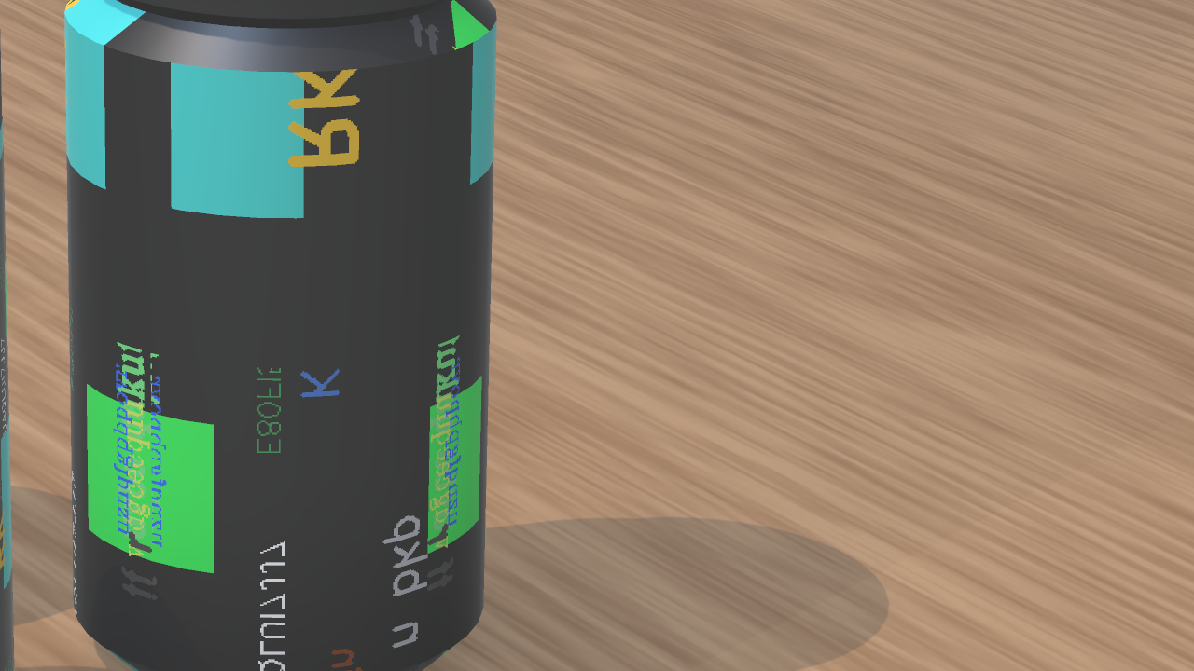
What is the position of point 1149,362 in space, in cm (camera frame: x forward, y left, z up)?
(75.3, -10.3, -0.5)

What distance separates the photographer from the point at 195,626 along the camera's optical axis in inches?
23.33

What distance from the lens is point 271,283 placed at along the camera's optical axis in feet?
1.878

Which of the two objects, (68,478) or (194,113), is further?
(68,478)

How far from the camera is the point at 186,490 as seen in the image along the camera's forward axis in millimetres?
586

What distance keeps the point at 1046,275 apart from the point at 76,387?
0.259 meters

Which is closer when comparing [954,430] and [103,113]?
[103,113]

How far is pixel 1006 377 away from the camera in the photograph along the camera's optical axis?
74.3cm

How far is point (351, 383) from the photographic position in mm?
580

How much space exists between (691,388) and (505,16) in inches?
9.83

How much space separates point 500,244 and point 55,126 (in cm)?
12.0

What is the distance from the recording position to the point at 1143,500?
2.258 ft

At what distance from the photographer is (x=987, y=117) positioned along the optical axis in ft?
2.944

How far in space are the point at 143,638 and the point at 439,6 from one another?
104mm

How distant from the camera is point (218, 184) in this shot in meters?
0.568

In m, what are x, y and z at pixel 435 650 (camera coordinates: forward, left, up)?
(0.605, 0.024, -0.047)

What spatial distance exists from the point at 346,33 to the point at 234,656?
3.75 inches

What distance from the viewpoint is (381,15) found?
1.861 ft

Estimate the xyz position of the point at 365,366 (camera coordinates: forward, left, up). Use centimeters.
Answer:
(58.0, 3.3, -0.4)
